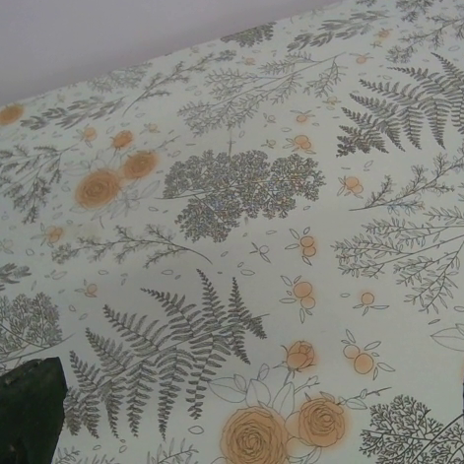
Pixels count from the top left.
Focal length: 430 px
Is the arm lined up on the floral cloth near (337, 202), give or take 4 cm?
no
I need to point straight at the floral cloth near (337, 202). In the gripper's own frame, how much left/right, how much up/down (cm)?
Right: 5.8 cm and down: 4.8 cm.
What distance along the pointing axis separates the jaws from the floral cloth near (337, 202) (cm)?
22.8 cm.
